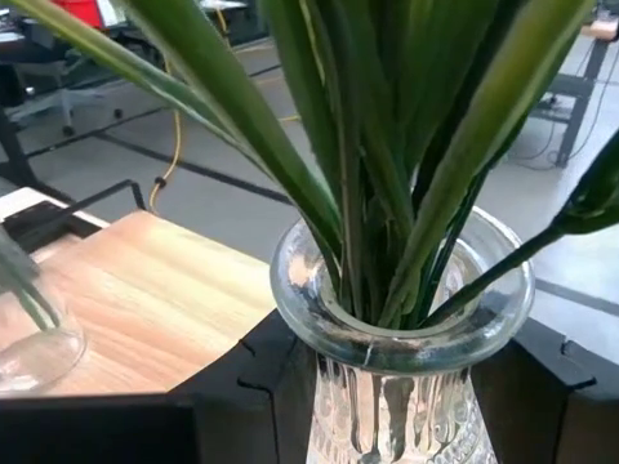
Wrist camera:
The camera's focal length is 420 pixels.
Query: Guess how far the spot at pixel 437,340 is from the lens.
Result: about 7.1 cm
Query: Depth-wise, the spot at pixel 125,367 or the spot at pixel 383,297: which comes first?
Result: the spot at pixel 383,297
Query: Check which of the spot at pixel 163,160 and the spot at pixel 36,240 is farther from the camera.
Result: the spot at pixel 163,160
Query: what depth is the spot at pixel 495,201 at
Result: about 224.4 cm
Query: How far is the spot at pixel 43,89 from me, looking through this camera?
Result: about 323.8 cm
